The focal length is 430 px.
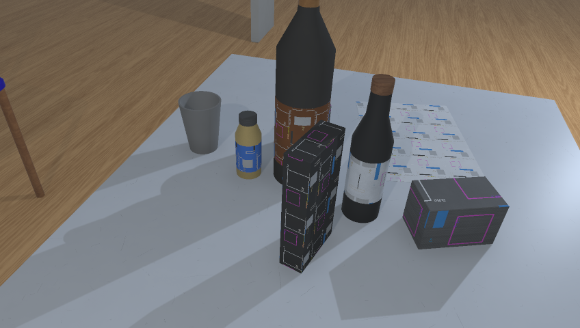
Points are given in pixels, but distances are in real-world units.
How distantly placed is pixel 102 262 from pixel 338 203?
363 millimetres

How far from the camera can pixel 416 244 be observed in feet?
2.104

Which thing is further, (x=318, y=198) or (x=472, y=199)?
(x=472, y=199)

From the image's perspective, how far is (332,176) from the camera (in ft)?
1.865

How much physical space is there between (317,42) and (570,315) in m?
0.488

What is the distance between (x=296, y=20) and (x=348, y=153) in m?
0.310

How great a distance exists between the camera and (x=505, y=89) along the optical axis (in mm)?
2496

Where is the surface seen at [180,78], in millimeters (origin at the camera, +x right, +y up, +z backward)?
(-611, 477, -2431)

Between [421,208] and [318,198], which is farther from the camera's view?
[421,208]

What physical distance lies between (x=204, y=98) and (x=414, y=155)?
413 millimetres

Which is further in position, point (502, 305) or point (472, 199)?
point (472, 199)

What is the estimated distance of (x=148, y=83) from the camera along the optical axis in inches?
93.46

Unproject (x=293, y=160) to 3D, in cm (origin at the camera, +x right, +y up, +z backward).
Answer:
(0.4, 0.4, -49.3)

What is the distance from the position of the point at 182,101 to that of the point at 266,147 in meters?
0.177

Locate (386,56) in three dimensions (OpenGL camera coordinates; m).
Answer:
(0.630, 0.702, -2.825)

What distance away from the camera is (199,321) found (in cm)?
52.7

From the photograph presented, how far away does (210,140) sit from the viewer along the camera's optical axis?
0.796 meters

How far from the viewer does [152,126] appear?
79.20 inches

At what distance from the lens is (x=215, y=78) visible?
1.075 m

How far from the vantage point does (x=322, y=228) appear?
1.993 feet

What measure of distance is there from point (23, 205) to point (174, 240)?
1.206 meters
